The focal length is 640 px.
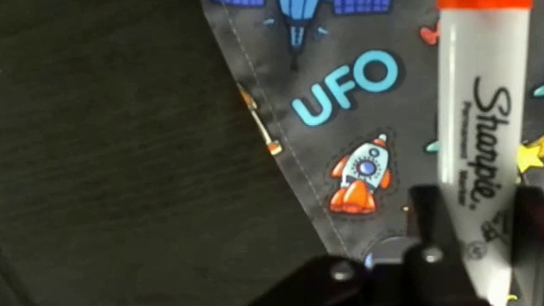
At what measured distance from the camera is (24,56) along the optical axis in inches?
11.07

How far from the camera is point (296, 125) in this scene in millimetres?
271

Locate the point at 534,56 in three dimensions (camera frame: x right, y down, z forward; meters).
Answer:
(0.105, -0.039, 0.245)

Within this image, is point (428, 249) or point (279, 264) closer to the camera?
point (428, 249)

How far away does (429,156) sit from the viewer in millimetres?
276

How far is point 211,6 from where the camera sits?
0.809 feet

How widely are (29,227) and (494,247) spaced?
244mm

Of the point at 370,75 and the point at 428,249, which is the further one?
the point at 370,75

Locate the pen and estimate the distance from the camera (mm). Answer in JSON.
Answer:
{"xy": [484, 66], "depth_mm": 148}

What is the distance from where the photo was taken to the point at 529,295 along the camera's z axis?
144mm

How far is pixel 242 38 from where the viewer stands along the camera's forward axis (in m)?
0.254

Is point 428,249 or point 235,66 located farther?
point 235,66

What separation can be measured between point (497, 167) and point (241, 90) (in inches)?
5.19

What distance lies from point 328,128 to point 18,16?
0.131 metres

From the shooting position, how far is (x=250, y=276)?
324 mm

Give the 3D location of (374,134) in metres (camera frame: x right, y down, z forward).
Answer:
(0.045, -0.008, 0.274)

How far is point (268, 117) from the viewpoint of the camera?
0.879 ft

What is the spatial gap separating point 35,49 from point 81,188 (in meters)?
0.068
